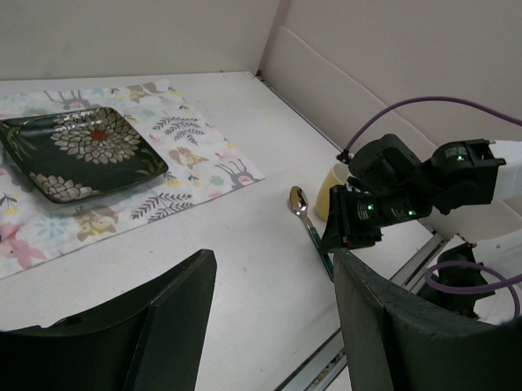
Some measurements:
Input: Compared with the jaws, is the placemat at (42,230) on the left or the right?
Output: Left
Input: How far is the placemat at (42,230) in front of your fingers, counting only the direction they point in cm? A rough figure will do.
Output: About 19 cm
